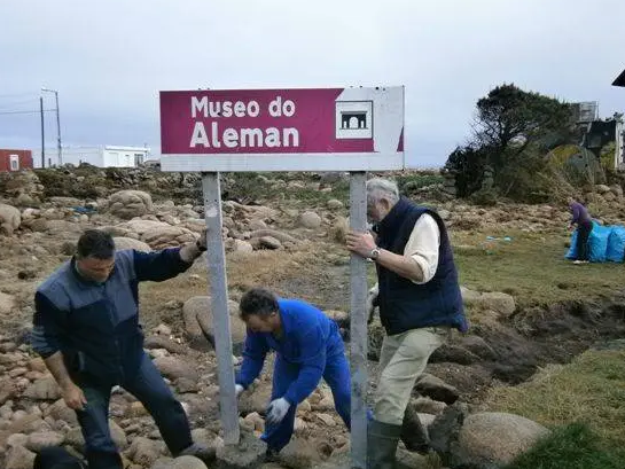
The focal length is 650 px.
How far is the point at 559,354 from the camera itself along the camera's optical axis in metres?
7.80

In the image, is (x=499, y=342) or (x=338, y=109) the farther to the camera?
(x=499, y=342)

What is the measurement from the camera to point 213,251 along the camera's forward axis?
155 inches

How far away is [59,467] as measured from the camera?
12.2ft

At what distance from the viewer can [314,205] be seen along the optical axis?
22265 mm

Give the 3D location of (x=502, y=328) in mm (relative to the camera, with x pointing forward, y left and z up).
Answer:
(8382, -2439, -1203)

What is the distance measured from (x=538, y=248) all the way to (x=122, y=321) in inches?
476

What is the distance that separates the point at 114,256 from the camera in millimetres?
3872

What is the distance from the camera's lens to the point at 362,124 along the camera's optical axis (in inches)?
145

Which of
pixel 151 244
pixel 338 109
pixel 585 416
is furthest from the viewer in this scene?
pixel 151 244

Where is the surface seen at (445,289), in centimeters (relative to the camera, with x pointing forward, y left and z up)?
(384, -78, -32)

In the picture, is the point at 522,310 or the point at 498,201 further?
the point at 498,201

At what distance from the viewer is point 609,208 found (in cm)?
1971

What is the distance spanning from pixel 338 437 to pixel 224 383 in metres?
1.57

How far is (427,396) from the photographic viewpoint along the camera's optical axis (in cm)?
616

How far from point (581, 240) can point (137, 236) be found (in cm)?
865

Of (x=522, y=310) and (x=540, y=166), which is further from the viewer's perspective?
(x=540, y=166)

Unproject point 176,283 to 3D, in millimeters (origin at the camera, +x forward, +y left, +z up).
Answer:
(9787, 2055, -741)

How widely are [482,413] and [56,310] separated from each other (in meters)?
2.94

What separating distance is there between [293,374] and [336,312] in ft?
13.2

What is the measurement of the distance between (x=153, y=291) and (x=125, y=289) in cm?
537

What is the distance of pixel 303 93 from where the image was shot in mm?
3707

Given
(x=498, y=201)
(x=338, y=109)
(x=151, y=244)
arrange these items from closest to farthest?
(x=338, y=109) → (x=151, y=244) → (x=498, y=201)
